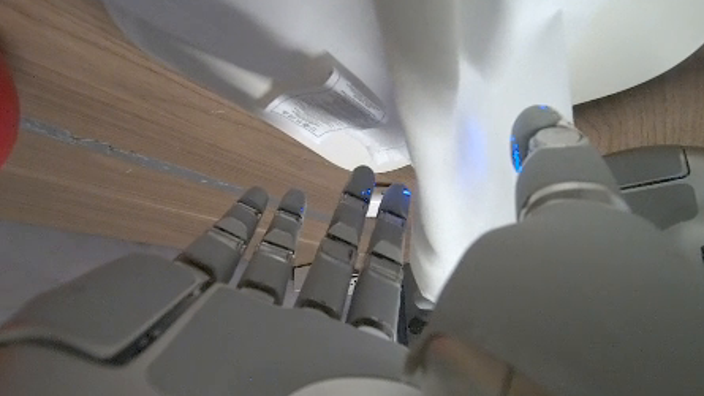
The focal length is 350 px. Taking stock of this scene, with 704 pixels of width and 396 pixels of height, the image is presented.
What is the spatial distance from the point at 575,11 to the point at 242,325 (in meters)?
0.18

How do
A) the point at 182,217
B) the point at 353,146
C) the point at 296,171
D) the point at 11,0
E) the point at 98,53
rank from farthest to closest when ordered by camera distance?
the point at 182,217
the point at 296,171
the point at 353,146
the point at 98,53
the point at 11,0

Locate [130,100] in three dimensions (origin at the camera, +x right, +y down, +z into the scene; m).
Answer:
(-0.138, -0.055, 0.216)

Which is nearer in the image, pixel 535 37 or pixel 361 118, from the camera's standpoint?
pixel 535 37

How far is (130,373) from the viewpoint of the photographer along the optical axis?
0.05 m

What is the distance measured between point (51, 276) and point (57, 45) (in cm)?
35.0

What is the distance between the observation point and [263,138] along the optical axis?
0.26 metres

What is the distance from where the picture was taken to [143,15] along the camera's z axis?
5.63 inches

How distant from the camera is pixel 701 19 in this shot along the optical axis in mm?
164

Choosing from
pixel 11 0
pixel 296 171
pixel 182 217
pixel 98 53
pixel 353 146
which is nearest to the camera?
pixel 11 0

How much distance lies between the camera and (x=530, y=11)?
156 mm

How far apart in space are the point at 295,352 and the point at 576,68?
20.0cm

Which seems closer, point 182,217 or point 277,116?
point 277,116

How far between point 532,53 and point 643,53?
0.195 feet

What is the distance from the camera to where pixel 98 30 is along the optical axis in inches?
6.71

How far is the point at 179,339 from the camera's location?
0.190 ft

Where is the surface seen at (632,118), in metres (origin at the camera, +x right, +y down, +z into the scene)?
(0.203, -0.052, 0.271)

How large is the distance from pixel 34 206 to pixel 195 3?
0.35 metres

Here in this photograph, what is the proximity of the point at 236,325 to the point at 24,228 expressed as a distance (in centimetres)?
49.9

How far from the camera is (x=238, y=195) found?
36.0 cm

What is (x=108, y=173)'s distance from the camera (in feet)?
0.98

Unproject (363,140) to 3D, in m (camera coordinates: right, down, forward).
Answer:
(0.006, -0.034, 0.235)

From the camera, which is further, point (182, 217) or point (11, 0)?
point (182, 217)
